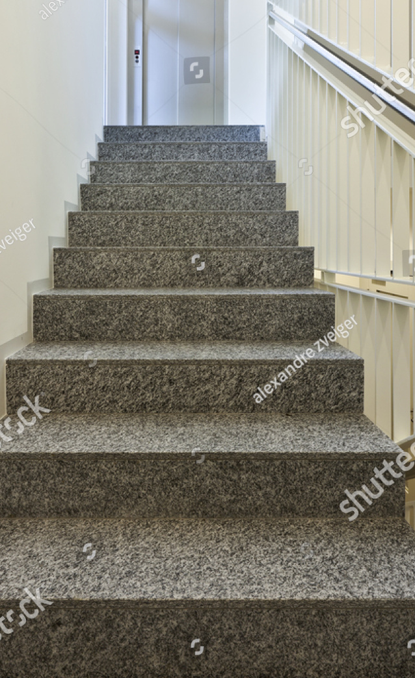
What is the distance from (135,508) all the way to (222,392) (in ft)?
1.24

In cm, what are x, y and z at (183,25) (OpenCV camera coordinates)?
(-19, -248, 406)

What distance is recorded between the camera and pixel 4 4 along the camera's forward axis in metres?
1.34

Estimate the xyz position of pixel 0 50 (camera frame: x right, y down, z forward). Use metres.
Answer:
(-0.54, -0.75, 1.32)

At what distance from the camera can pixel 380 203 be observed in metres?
1.37

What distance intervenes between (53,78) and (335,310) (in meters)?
1.32

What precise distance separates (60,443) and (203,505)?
0.34 meters

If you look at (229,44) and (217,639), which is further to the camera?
(229,44)

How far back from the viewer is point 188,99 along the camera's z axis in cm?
414

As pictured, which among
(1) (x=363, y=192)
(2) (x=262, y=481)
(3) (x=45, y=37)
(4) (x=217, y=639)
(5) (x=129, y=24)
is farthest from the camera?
(5) (x=129, y=24)

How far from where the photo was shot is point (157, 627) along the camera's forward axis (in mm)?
975

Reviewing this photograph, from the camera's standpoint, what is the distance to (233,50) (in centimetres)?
403

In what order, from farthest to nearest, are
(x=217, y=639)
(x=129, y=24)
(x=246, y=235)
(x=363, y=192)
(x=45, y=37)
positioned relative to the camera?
(x=129, y=24)
(x=246, y=235)
(x=45, y=37)
(x=363, y=192)
(x=217, y=639)

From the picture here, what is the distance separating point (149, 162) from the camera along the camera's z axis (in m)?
2.47

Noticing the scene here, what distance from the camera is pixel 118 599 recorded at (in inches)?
37.8

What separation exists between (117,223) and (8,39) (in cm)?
81

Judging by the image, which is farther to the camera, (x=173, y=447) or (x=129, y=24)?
(x=129, y=24)

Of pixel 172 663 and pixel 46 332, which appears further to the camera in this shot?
pixel 46 332

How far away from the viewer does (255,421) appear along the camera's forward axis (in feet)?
4.55

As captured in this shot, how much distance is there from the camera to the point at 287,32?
223 centimetres

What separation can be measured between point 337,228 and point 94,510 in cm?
108

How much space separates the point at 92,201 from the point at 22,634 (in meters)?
1.75

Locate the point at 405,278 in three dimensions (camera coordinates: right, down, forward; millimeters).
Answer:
(455, -144, 1259)
